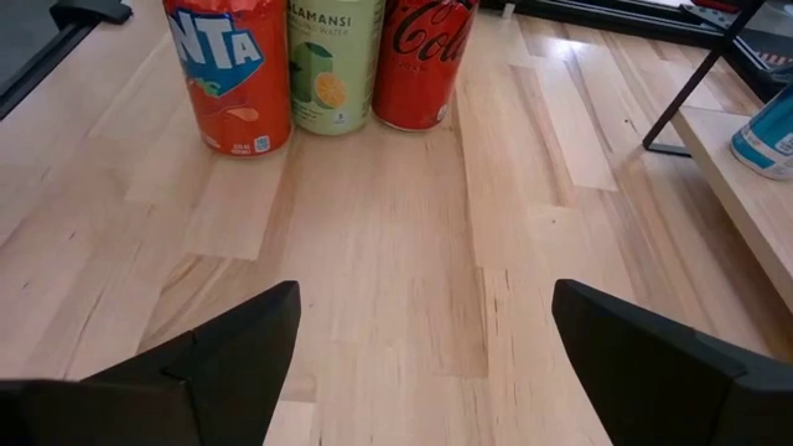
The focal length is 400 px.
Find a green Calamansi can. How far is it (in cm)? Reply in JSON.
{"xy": [335, 25], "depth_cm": 24.6}
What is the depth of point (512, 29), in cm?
49.1
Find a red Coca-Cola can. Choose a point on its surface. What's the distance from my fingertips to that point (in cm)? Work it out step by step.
Where the fingertips would meet: pixel (432, 295), depth ≈ 10.9 cm
Red Coca-Cola can: pixel (425, 24), depth ≈ 26.4 cm
Ahead = object depth − fingertip depth = 26.4 − 10.9 = 15.5 cm
Right of the fingertips ≈ 1.1 cm
Down from the fingertips ≈ -15.2 cm
Total distance = √(ahead² + right² + down²) = √(15.5² + 1.1² + (-15.2)²) = 21.7 cm
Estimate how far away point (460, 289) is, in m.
0.255
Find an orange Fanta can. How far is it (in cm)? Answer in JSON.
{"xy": [229, 31], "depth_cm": 21.4}
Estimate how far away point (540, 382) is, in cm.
22.6
